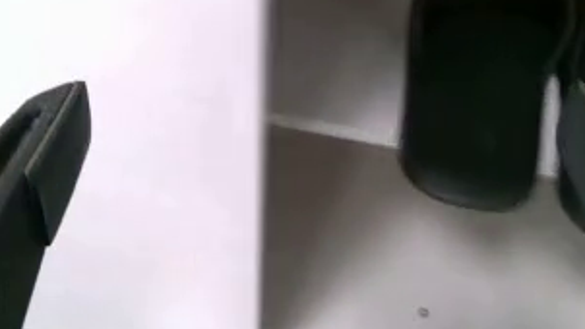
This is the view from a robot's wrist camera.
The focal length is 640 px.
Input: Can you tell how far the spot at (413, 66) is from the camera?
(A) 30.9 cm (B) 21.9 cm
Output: (A) 30.9 cm
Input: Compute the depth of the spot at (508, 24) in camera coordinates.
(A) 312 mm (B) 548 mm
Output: (A) 312 mm
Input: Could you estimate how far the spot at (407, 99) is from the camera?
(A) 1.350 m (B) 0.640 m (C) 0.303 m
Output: (C) 0.303 m
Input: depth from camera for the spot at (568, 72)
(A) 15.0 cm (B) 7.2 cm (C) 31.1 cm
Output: (C) 31.1 cm
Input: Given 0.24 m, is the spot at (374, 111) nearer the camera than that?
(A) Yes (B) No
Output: (B) No
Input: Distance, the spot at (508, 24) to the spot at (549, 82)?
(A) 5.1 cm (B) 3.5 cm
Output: (B) 3.5 cm
